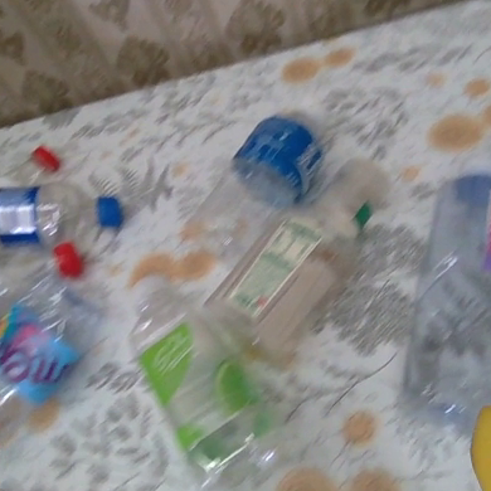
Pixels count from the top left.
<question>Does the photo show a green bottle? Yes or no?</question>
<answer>yes</answer>
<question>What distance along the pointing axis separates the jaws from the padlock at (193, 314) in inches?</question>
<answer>The camera can't see the padlock from here.</answer>
